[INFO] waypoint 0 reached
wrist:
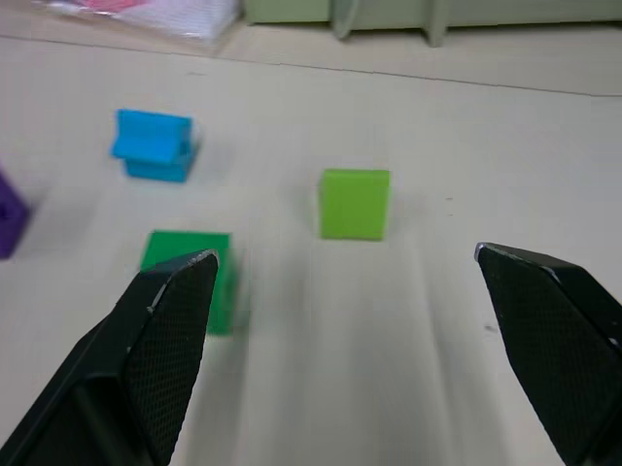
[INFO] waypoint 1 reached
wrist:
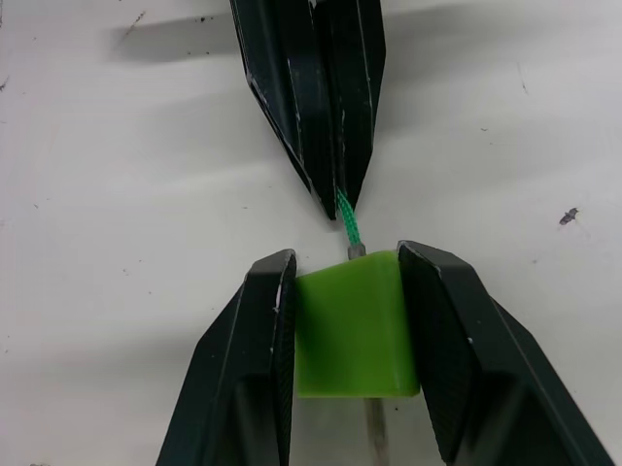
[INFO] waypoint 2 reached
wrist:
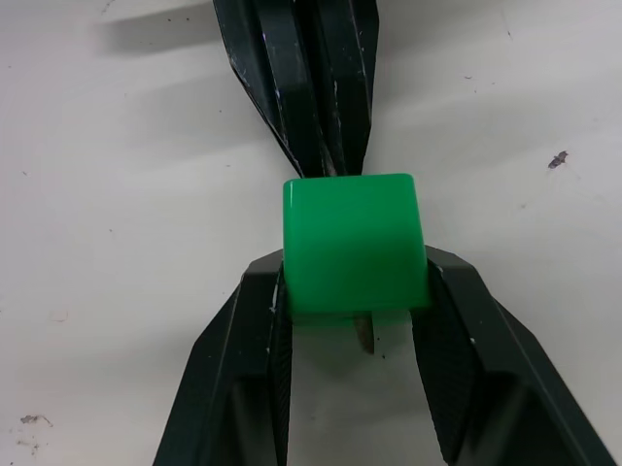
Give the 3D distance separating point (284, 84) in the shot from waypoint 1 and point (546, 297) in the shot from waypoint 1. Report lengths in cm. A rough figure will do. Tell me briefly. Around 9 cm.
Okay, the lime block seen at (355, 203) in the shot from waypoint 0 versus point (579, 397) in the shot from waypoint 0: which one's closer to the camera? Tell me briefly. Should be point (579, 397) in the shot from waypoint 0.
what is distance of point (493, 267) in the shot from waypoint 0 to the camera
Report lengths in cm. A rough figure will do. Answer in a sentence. It's about 9 cm away.
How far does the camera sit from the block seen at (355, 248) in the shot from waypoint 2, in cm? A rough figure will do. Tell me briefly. Depth: 7 cm.
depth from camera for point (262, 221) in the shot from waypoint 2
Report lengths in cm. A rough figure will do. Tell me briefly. Looks like 11 cm.
